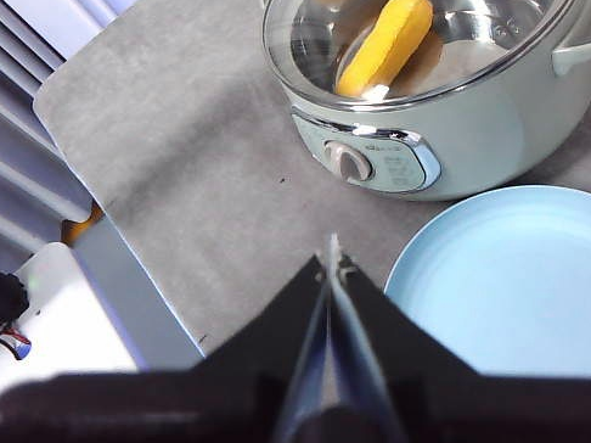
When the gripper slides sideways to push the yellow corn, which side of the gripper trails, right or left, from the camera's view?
left
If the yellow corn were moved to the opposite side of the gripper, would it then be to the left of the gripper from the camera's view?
yes
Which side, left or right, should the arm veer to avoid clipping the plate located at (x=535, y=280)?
left
